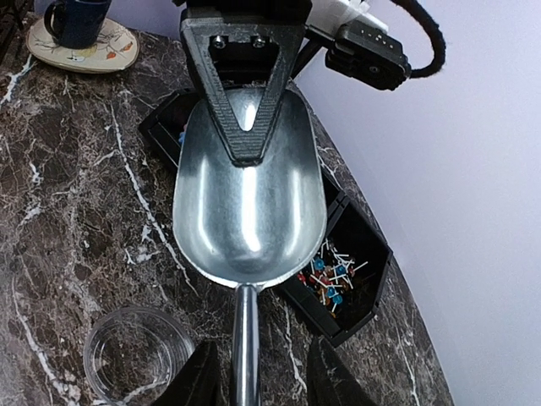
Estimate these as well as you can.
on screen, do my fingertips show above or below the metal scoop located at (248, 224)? In the picture, the fingertips are below the metal scoop located at (248, 224).
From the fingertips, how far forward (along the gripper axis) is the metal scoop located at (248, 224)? The remaining forward travel before the fingers are even with the metal scoop is 6 cm.
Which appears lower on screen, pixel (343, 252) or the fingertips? The fingertips are lower in the 2D image.
